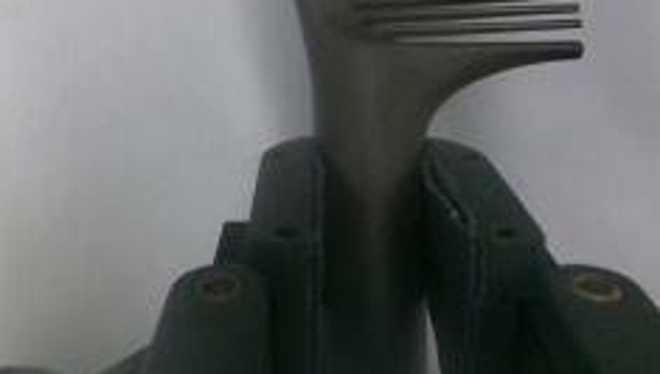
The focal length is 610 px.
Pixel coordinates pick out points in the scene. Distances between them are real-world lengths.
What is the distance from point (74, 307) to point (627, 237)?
127 mm

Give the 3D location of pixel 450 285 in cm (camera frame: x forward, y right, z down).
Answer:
(7.9, 1.5, 1.2)

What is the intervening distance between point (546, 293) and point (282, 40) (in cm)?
10.4

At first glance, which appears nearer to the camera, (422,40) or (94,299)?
(422,40)

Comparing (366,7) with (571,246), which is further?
(571,246)

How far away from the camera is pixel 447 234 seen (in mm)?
80

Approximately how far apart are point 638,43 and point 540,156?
1.50 inches

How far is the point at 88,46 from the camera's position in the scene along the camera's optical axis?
15.5cm

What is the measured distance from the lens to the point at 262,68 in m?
0.15

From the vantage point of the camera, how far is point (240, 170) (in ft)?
0.48

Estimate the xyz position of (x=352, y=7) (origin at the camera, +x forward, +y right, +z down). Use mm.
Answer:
(81, 3, -24)

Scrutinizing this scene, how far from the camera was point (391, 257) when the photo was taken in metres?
0.09

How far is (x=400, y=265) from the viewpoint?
0.09m

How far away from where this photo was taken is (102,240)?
145 mm

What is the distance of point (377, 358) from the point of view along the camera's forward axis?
85mm

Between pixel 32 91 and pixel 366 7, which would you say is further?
pixel 32 91

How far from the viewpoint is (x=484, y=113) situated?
0.15 m

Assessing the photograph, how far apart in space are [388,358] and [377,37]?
4.4 centimetres

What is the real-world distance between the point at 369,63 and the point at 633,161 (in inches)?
3.57

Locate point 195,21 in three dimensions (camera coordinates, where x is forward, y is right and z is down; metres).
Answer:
(0.155, -0.035, -0.043)

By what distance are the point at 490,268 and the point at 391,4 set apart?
0.121 feet
